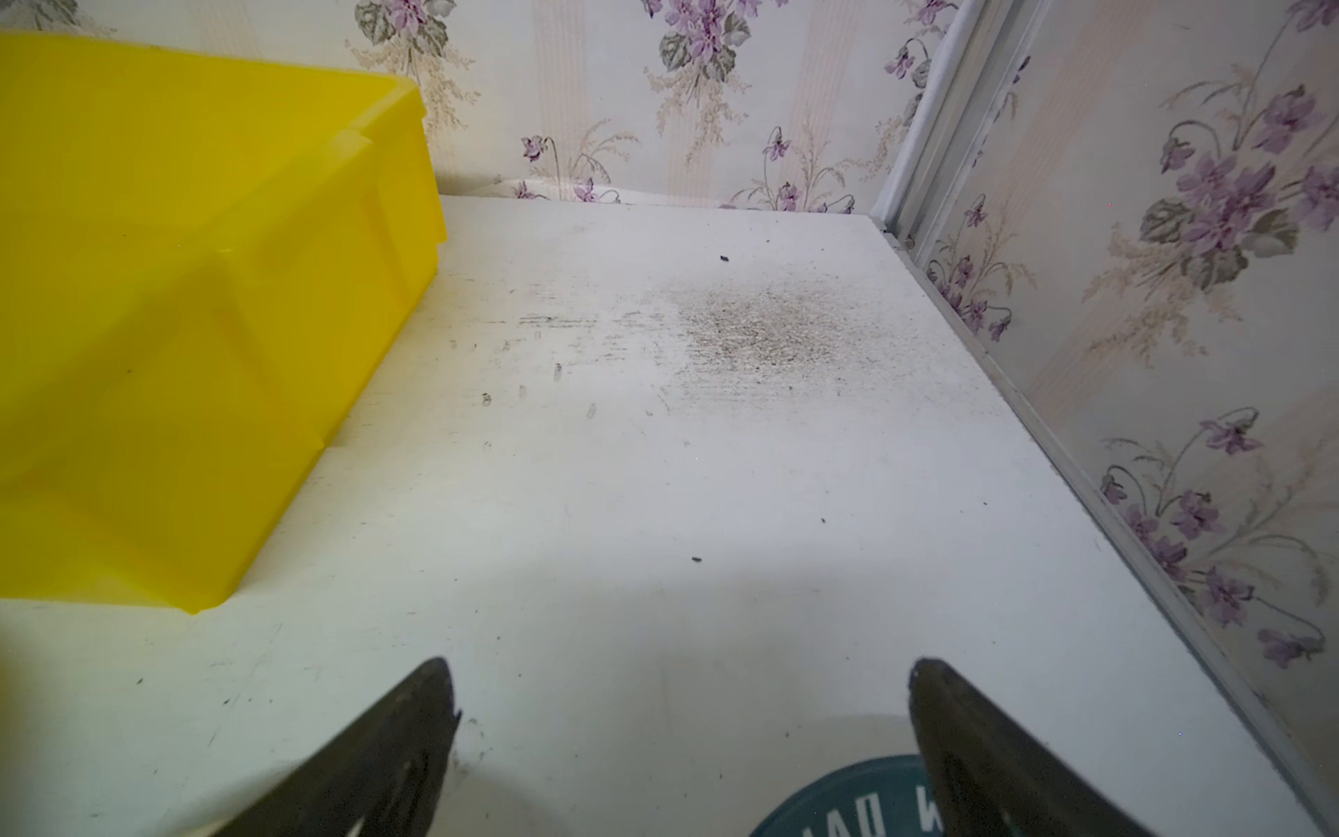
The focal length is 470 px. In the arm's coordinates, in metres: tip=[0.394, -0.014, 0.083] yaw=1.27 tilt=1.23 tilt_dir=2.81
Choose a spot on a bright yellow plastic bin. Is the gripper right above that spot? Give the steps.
Bright yellow plastic bin: pixel (276, 289)
Going straight down, the gripper lands at: (654, 760)
Error right in the image ≈ -0.138 m
Error up in the image ≈ 0.114 m
Image right, in the arm's axes = (cos(yaw), sin(yaw)) = (cos(1.27), sin(1.27)) = (0.296, 0.955)
Image up, in the arm's axes = (-sin(yaw), cos(yaw)) = (-0.955, 0.296)
Move = error right · image right + error up · image up = -0.138 · (0.296, 0.955) + 0.114 · (-0.955, 0.296) = (-0.150, -0.098) m
Target = tip + move = (0.394, -0.014) + (-0.150, -0.098) = (0.244, -0.112) m
Distance to move = √((-0.150)² + (-0.098)²) = 0.179 m
Lined up (within 0.02 m)? 0.179 ≥ 0.02, so no
